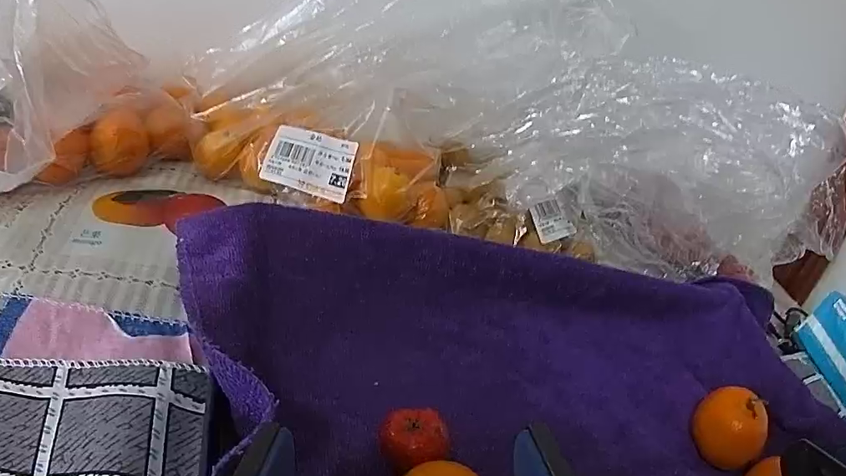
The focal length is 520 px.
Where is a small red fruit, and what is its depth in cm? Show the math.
Pixel: (415, 434)
Endpoints: (380, 447), (445, 425)
Apparent size = √((445 − 380)² + (447 − 425)²) = 69 px
True size ≈ 2.3 cm
Depth = focal length × true size / apparent size = 520 × 2.3 / 69 = 17.3 cm
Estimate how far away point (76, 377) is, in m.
0.16
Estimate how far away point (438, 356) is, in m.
0.23
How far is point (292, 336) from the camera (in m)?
0.20
